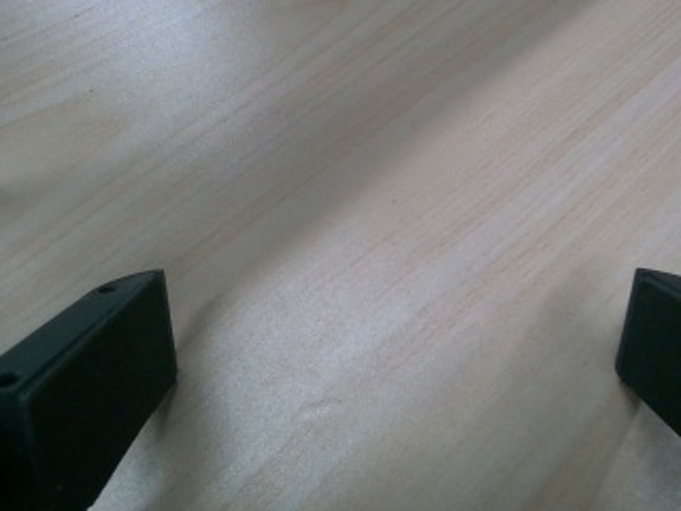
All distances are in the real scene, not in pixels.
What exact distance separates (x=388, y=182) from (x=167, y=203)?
7.1cm

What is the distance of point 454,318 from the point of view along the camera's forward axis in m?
0.13

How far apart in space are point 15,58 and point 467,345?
19.6cm

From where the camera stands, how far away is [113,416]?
7.5cm

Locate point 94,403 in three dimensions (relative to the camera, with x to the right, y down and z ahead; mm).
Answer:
(-37, 22, 70)

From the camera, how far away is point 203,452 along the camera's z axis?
0.331 ft

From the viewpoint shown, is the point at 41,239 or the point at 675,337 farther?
the point at 41,239

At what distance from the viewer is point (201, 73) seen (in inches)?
6.77

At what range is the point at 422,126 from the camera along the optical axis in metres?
0.16

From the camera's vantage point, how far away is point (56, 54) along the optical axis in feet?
0.59

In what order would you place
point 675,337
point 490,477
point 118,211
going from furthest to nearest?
1. point 118,211
2. point 490,477
3. point 675,337

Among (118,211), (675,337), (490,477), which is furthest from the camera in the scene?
(118,211)

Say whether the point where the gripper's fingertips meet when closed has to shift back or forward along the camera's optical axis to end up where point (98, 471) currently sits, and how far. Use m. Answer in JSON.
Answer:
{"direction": "back", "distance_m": 0.043}

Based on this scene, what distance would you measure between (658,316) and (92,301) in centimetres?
10.2

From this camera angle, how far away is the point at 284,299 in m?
0.13

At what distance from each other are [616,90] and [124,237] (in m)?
0.18

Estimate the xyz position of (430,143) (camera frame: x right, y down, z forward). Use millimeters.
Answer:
(31, -38, 156)

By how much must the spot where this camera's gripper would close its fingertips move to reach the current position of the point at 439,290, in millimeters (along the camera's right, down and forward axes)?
(17, 3, 20)

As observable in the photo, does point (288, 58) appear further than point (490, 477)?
Yes

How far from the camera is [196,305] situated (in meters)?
0.13

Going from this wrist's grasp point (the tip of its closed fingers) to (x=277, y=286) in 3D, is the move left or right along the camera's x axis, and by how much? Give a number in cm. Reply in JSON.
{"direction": "left", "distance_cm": 3.0}

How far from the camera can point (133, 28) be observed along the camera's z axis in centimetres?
18.4

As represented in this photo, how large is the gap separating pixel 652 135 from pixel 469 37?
0.245ft

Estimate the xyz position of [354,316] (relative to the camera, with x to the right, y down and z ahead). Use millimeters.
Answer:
(4, 17, 131)

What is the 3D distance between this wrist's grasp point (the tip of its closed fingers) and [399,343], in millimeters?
22

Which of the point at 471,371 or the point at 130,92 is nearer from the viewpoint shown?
the point at 471,371

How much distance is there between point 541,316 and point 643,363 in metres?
0.04
